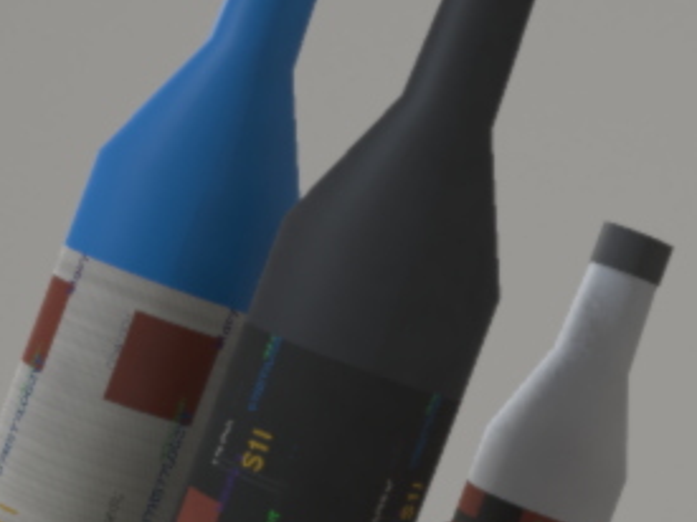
- closest to cam between the bottle at (335,414) and the spot at pixel (624,467)?
[A] the spot at pixel (624,467)
[B] the bottle at (335,414)
- B
- Report the depth value at the spot at pixel (234,426).
[A] 10 inches
[B] 15 inches
[C] 22 inches
- C
- What's the distance from my viewpoint to the spot at pixel (594,502)?
[A] 59 inches
[B] 27 inches
- B
- Distance from the bottle at (335,414) to the spot at pixel (171,219)?
[A] 13 inches
[B] 4 inches
[C] 6 inches
[D] 9 inches
- B
- Camera-to-spot at pixel (120,490) range?
[A] 80 inches
[B] 24 inches
[C] 54 inches
[D] 36 inches
- B
- Tell me how far it is between the spot at pixel (188,290) and the spot at pixel (594,502).
[A] 3 inches
[B] 7 inches
- B
- Work out how far the spot at pixel (234,426) is from the spot at pixel (624,467).
[A] 14 inches
[B] 8 inches
[C] 24 inches
- B
